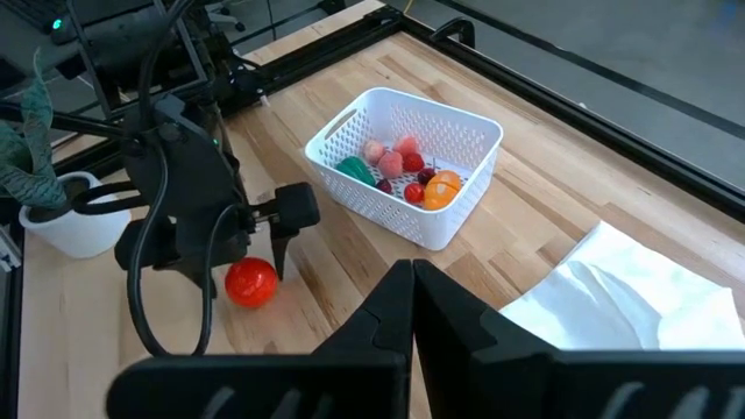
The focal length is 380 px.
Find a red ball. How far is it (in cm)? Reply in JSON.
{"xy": [252, 274], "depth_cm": 39.0}
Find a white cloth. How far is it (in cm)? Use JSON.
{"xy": [619, 300], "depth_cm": 32.6}
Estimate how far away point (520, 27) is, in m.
2.408
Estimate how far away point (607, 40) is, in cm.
217.5
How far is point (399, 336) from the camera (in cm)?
6.2
